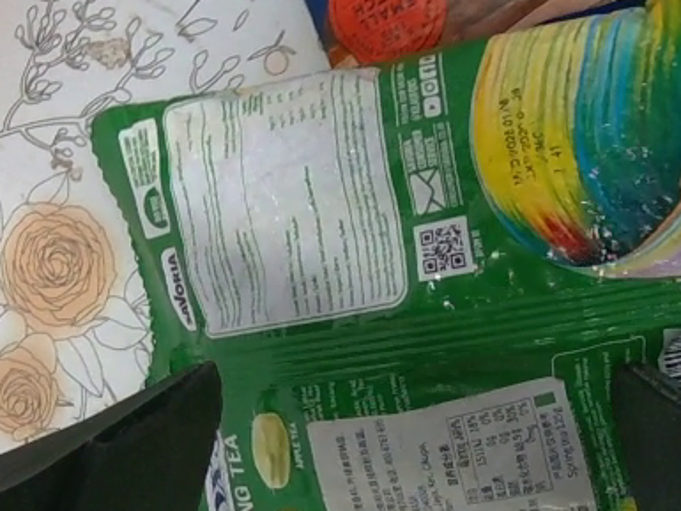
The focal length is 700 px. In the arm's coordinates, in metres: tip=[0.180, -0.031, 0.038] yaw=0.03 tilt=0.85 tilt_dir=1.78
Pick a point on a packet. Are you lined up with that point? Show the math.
Packet: at (416, 253)
Where the gripper would land if lowered vertically: (416, 382)
Offset right in the picture ≈ 0.001 m
Offset up in the picture ≈ 0.028 m
Picture right, in the arm's axes = (cos(yaw), sin(yaw)) = (cos(0.03), sin(0.03)) = (1.000, 0.030)
Picture up, in the arm's axes = (-sin(yaw), cos(yaw)) = (-0.030, 1.000)
Move = offset right × picture right + offset up × picture up = 0.001 × (1.000, 0.030) + 0.028 × (-0.030, 1.000) = (0.000, 0.028) m
Target = tip + move = (0.180, -0.031) + (0.000, 0.028) = (0.180, -0.003) m
Length of the move = √(0.000² + 0.028²) = 0.028 m
Lined up (within 0.02 m)? 0.028 ≥ 0.02, so no
